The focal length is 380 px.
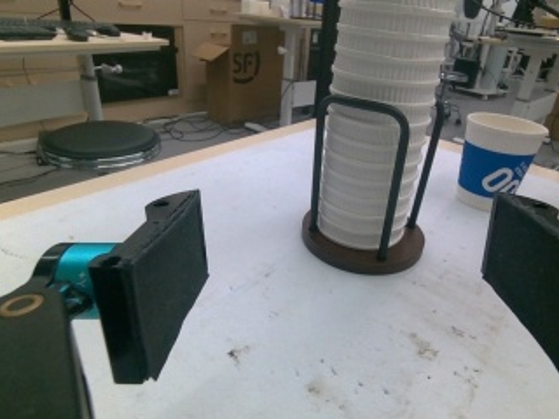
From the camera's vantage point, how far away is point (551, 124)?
2.907m

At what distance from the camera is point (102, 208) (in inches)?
14.34

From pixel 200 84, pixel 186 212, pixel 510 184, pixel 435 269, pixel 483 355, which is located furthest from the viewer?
pixel 200 84

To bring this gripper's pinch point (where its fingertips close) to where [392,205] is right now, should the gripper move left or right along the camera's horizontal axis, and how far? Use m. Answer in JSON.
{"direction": "right", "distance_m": 0.062}

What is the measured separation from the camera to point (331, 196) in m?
0.298

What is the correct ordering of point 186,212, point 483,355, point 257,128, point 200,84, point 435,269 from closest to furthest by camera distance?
1. point 186,212
2. point 483,355
3. point 435,269
4. point 257,128
5. point 200,84

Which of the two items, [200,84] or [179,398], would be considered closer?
[179,398]

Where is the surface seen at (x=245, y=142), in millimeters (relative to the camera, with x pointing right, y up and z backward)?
(-47, 95, -545)

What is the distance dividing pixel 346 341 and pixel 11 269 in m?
0.239

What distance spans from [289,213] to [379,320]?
15.2 cm

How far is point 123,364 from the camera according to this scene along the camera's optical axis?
0.073m

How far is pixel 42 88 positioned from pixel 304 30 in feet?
4.569

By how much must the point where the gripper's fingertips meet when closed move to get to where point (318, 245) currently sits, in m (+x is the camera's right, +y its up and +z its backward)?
(0.013, -0.022, -0.194)

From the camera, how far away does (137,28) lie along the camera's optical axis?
7.985 feet

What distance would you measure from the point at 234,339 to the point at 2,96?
5.843 ft

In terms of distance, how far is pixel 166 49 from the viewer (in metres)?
2.614

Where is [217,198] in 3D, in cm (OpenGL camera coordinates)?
(-6.2, 1.2, -39.3)

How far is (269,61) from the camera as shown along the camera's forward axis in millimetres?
2594

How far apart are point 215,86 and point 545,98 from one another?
2360mm

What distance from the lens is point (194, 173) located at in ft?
1.446

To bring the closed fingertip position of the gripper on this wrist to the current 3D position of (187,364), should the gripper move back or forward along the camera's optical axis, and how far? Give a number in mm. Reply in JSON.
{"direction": "forward", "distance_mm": 104}

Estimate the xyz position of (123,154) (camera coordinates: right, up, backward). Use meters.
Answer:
(-0.427, 0.151, -1.078)

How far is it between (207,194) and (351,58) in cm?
21.2

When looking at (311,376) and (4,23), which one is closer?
(311,376)

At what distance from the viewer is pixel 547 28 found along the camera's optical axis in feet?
4.541

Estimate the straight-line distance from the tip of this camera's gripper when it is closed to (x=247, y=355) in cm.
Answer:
13.9

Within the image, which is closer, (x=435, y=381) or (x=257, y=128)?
(x=435, y=381)
